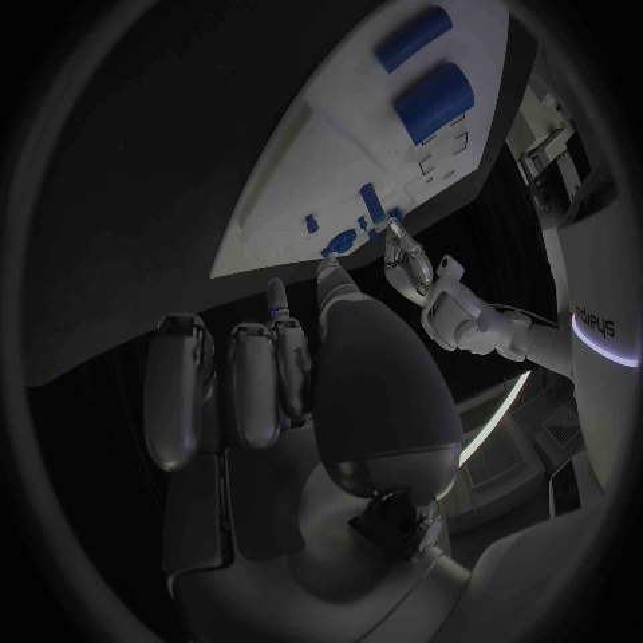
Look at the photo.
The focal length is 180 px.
How far from the camera would you say the point at (255,196) is in centimetres? Just the number. 13.1
Q: distance between the point at (316,240) and the point at (208,221) in centimetres? Just the number. 19.2
How far is it from the point at (276,156) over to the point at (198,166) in centimetres? Just the number. 5.7
whats closer to the camera the point at (276,156) or the point at (208,221) point at (276,156)
Which has the lower depth value, the point at (268,215) or the point at (253,141)? point at (253,141)
